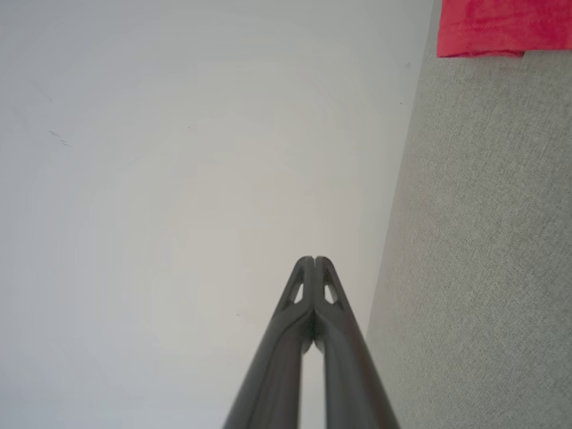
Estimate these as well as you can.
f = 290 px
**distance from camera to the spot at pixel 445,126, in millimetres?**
247 millimetres.

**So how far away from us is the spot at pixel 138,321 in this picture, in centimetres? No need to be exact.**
78 centimetres.

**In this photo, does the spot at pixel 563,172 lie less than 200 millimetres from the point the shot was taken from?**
Yes.

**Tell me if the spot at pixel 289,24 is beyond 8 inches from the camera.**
Yes.

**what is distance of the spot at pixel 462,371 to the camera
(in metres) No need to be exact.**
0.21 metres.

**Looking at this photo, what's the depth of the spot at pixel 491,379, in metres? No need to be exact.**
0.18 metres.

